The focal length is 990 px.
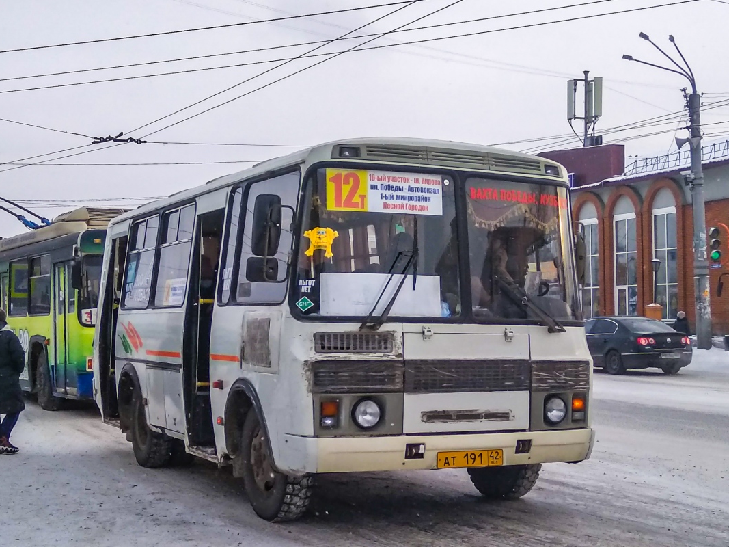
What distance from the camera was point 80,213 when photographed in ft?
54.0

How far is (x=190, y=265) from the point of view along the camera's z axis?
888 cm

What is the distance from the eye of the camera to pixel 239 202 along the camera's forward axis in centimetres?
809

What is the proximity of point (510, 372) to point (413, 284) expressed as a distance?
95 centimetres

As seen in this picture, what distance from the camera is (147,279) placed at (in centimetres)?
1020

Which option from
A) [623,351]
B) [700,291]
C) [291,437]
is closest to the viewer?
[291,437]

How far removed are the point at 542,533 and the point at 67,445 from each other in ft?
23.5

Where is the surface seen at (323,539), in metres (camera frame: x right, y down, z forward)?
(-0.28, 1.81, 6.76)

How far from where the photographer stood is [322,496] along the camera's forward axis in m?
8.38

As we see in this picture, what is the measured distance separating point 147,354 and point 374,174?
3.91 m

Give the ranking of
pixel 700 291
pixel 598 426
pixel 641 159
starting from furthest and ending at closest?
pixel 641 159 → pixel 700 291 → pixel 598 426

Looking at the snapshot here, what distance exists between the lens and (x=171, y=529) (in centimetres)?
719

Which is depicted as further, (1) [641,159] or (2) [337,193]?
(1) [641,159]

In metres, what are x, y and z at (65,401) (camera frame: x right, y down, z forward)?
(-5.26, 2.26, 17.45)

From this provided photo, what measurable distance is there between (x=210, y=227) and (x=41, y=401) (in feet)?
31.3

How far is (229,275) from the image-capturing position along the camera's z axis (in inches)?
316

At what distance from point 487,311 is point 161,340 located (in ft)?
11.9

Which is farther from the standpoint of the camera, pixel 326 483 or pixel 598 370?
pixel 598 370

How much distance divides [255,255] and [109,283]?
17.1ft

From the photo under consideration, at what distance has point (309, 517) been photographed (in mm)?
7485

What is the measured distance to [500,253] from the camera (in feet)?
23.7

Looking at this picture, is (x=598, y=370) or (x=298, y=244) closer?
(x=298, y=244)

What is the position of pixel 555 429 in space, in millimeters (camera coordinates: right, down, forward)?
(1378, 1124, 7182)
